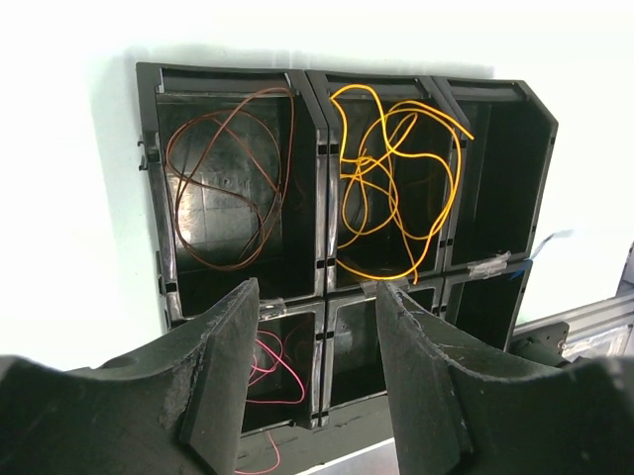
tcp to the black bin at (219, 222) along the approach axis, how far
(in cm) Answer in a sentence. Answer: To be level with the black bin at (219, 222), the gripper must still advance 14.9 cm.
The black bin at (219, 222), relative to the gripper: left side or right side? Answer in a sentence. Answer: Horizontally, the black bin at (219, 222) is offset from the gripper to the left.
